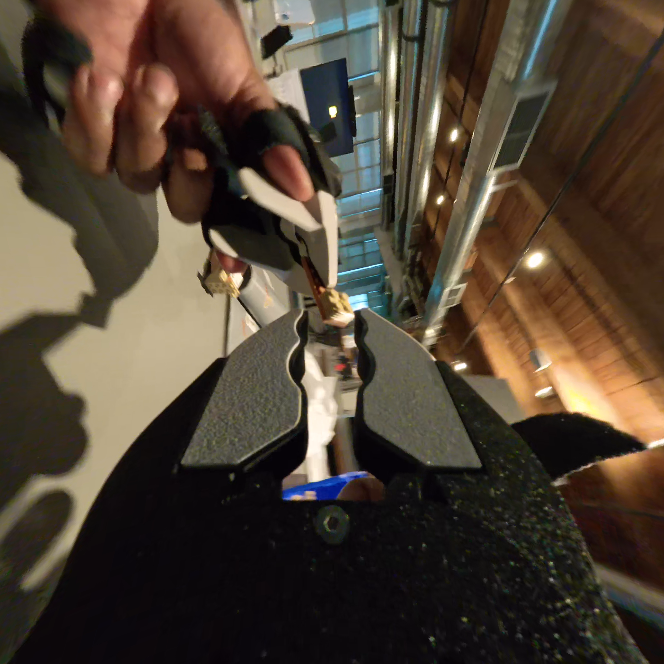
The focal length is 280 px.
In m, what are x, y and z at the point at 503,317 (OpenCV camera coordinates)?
(2.879, -0.241, 4.680)

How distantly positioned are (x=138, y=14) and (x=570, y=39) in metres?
4.101

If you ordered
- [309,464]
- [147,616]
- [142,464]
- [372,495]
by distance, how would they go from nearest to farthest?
1. [147,616]
2. [142,464]
3. [372,495]
4. [309,464]

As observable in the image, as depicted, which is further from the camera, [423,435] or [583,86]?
[583,86]

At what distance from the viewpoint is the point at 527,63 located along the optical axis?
2.119 meters

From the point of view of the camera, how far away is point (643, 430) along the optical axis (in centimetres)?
268.0

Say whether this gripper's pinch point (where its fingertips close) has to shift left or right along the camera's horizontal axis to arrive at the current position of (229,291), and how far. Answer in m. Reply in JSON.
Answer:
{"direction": "left", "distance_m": 0.108}

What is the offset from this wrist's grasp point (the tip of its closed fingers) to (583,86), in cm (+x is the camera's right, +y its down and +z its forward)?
(225.4, -218.8, 235.1)

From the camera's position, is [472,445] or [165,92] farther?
[165,92]

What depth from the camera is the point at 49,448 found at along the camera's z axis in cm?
12.2

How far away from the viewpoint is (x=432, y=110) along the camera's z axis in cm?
436.1

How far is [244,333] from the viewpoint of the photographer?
35.7cm

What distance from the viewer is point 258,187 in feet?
0.451

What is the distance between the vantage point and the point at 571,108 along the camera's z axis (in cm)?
265.3

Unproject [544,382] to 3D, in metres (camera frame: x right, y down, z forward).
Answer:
(3.025, 0.715, 3.959)

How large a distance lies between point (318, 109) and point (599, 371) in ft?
17.884

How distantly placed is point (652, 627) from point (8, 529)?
4.536 metres

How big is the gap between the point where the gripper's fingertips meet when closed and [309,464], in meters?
0.464

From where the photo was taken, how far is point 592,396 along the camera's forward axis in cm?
302.8

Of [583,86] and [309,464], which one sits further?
[583,86]

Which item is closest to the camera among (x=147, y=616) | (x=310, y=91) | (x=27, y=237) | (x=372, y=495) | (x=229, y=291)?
(x=147, y=616)

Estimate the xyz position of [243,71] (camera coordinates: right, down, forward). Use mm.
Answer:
(-45, -134, 143)

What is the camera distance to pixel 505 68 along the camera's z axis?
7.388ft

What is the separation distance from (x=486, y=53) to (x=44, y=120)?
5.170 meters

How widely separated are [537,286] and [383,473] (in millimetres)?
4533

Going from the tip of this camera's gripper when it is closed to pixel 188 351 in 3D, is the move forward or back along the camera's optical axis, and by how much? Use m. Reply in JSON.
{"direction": "forward", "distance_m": 0.094}
